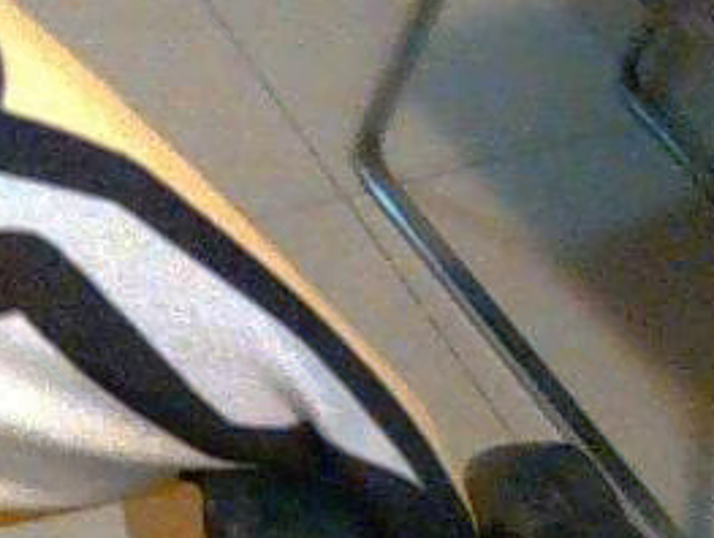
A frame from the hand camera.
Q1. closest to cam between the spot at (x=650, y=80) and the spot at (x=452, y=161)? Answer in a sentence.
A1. It's the spot at (x=452, y=161).

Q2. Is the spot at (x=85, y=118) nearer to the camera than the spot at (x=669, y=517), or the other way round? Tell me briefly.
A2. The spot at (x=85, y=118).

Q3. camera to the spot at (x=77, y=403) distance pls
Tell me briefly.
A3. Looks like 7.8 centimeters.

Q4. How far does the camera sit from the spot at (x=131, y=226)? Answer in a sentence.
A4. It's roughly 7.6 centimeters from the lens.

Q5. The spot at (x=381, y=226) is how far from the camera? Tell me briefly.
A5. Roughly 96.4 centimeters.

